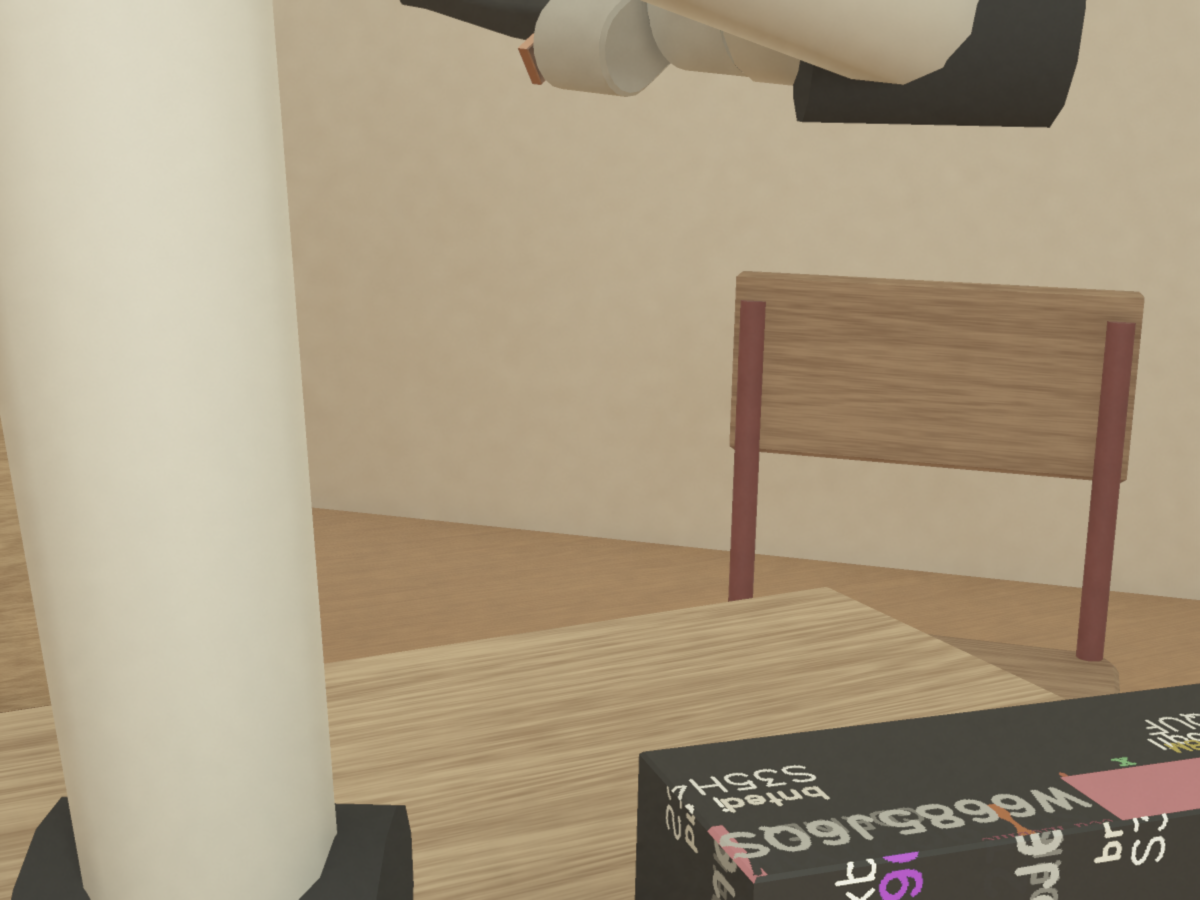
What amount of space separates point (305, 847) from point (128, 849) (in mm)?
42

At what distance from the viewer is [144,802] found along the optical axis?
1.138ft

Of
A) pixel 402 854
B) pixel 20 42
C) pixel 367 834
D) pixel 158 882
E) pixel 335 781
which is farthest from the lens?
pixel 335 781

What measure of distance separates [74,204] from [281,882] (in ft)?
0.57

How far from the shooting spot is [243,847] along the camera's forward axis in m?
0.36

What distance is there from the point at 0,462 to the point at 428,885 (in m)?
2.09

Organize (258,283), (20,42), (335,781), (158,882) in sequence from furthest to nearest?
(335,781) → (158,882) → (258,283) → (20,42)

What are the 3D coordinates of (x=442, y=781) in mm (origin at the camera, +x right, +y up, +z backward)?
(-76, -159, -743)

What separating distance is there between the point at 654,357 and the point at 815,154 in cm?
59.3

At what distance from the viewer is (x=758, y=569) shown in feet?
11.53

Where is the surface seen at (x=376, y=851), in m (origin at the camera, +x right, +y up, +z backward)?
(-0.056, -0.101, -0.388)

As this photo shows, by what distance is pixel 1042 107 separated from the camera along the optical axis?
21.29 inches

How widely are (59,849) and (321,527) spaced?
3.44 m

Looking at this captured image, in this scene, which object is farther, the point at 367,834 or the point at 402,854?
the point at 402,854

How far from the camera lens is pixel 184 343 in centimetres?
30.1

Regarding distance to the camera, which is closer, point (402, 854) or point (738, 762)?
point (738, 762)

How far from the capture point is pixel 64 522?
318 mm

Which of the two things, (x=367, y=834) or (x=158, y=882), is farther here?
(x=367, y=834)

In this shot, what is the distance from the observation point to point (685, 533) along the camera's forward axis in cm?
367.8

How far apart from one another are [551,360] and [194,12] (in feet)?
11.20

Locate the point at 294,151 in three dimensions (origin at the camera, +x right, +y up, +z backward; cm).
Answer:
(-74.5, 72.8, -377.2)

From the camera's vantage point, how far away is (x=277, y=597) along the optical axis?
0.34m

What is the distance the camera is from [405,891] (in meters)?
0.43
